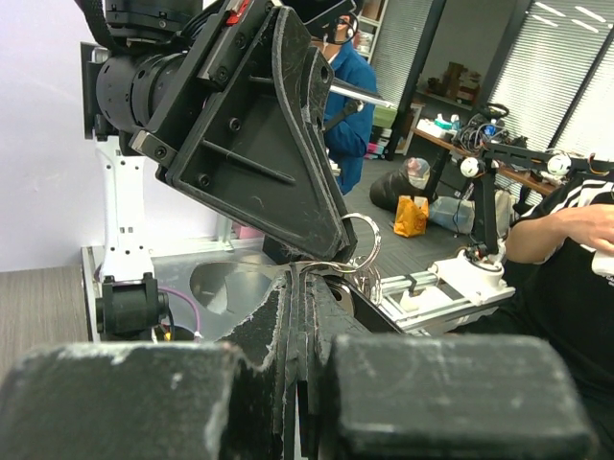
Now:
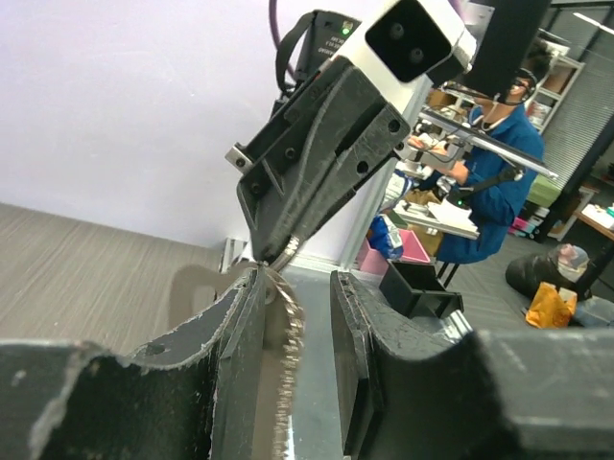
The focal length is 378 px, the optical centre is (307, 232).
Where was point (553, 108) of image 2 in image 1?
[375, 35]
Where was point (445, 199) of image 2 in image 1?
hidden
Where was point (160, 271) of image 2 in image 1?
[5, 314]
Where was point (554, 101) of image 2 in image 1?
[375, 27]
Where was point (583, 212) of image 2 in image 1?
[418, 127]
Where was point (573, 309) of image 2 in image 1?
[426, 212]
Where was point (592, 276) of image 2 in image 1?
[435, 180]
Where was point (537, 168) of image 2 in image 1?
[375, 101]
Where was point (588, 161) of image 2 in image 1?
[412, 80]
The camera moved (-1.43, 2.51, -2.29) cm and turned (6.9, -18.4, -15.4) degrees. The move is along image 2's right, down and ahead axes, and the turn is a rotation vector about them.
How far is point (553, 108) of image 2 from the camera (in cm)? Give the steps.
Same point in image 1: (375, 35)
Lens distortion: small
Without the rotation = (375, 35) rotated by (-6.9, 18.4, 15.4) degrees = (555, 110)
Shift in x = 555 - 553 = 2 px, too small to triangulate
Depth ~ 424.9 cm
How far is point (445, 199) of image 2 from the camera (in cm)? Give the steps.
Same point in image 1: hidden, so can't triangulate
Depth ~ 144.3 cm
